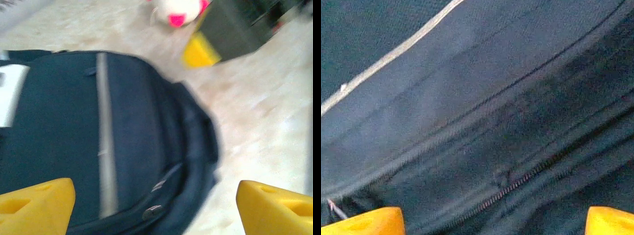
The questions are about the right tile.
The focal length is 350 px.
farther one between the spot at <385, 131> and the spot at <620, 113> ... the spot at <385, 131>
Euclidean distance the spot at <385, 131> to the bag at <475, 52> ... 6.0 centimetres
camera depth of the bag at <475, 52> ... 14.8 centimetres
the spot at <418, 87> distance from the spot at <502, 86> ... 4.4 centimetres
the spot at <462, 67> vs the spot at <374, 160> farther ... the spot at <374, 160>
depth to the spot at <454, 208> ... 16.2 centimetres
